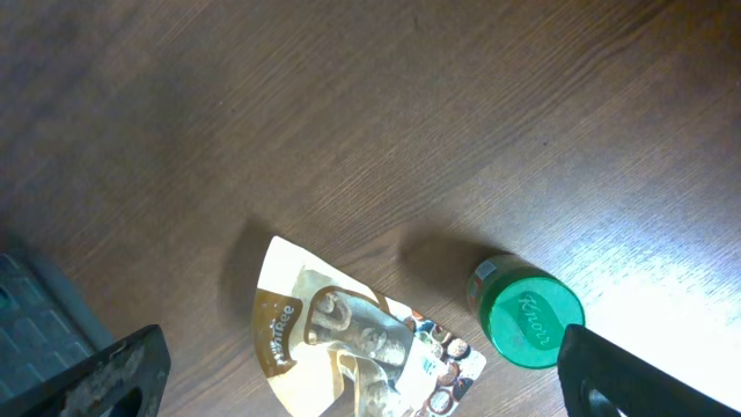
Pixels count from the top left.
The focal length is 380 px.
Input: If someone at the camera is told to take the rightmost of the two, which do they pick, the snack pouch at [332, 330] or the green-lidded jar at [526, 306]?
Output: the green-lidded jar
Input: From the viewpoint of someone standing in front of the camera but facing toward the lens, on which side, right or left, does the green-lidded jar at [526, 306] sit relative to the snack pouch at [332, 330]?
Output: left
